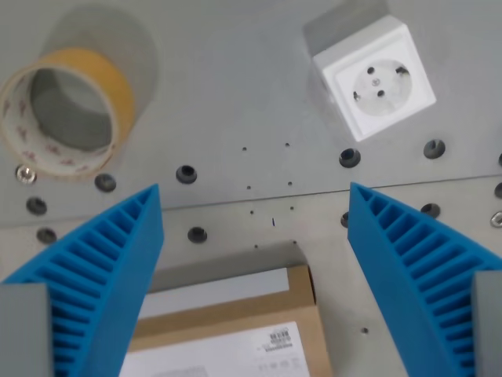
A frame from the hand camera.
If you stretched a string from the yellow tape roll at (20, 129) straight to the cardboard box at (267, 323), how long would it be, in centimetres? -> about 24.8 centimeters
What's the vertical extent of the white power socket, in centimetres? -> about 5.1 centimeters
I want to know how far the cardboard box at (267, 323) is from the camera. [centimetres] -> about 40.3 centimeters
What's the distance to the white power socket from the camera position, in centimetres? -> about 34.2 centimeters
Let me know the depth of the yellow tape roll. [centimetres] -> about 35.8 centimeters
